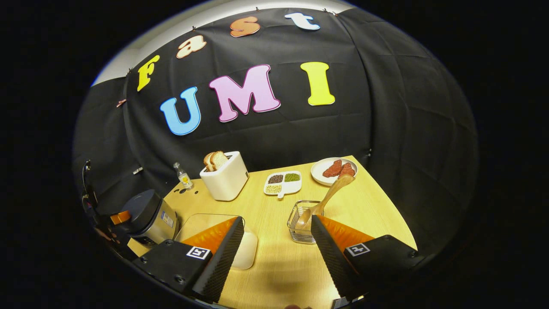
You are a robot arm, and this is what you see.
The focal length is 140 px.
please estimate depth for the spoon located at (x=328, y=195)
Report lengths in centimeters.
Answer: about 27.6 centimetres
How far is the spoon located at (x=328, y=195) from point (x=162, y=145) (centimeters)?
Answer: about 105.5 centimetres
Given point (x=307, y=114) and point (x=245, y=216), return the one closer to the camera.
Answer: point (x=245, y=216)
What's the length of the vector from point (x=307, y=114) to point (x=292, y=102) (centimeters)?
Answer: about 11.8 centimetres
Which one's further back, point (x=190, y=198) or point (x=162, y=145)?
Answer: point (x=162, y=145)
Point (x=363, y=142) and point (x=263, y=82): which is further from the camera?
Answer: point (x=363, y=142)
